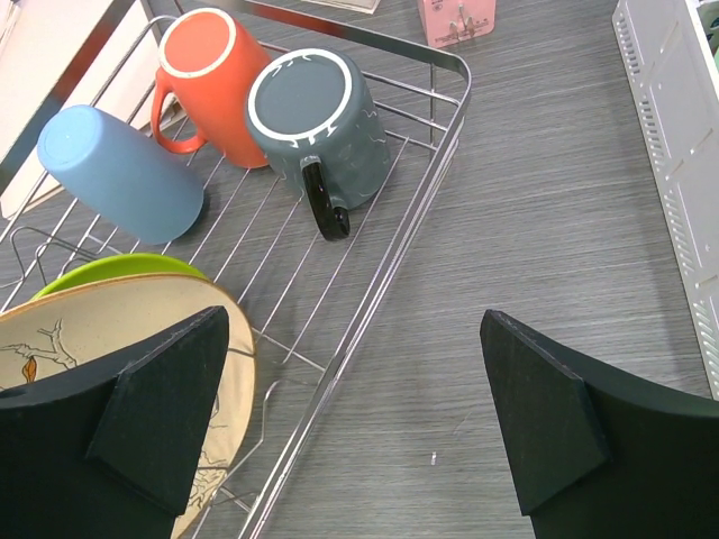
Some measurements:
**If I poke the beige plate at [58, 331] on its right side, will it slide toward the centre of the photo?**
no

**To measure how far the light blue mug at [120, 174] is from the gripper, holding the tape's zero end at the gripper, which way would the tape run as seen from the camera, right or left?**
left

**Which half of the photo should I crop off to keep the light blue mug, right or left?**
right

